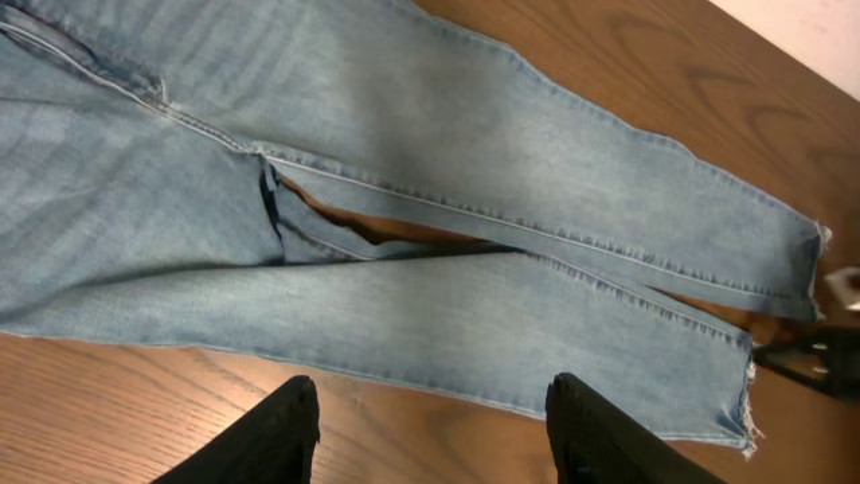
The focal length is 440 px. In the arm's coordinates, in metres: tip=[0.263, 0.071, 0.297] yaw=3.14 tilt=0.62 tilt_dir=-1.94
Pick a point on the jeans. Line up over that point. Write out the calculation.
Jeans: at (180, 102)
Where the gripper would land: (347, 319)
Offset right in the picture ≈ -0.148 m
Offset up in the picture ≈ 0.186 m
Picture right, in the arm's axes = (cos(yaw), sin(yaw)) = (cos(3.14), sin(3.14)) = (-1.000, 0.002)
Picture up, in the arm's axes = (-sin(yaw), cos(yaw)) = (-0.002, -1.000)
Move = offset right * picture right + offset up * picture up = -0.148 * (-1.000, 0.002) + 0.186 * (-0.002, -1.000) = (0.148, -0.186) m
Target = tip + move = (0.263, 0.071) + (0.148, -0.186) = (0.411, -0.115) m
Length of the move = sqrt(0.148^2 + (-0.186)^2) = 0.238 m
Lined up to begin with (within 0.02 m)? 0.238 >= 0.02, so no
